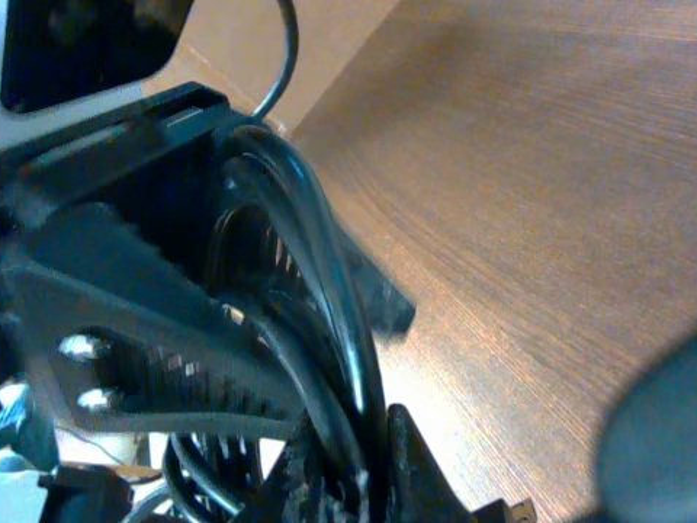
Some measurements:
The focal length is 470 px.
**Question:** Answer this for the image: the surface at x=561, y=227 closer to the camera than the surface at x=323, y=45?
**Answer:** yes

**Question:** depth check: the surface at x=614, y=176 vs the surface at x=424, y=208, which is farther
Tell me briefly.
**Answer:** The surface at x=424, y=208 is more distant.

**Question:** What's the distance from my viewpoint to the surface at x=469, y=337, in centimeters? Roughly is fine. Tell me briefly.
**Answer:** Close to 37cm.

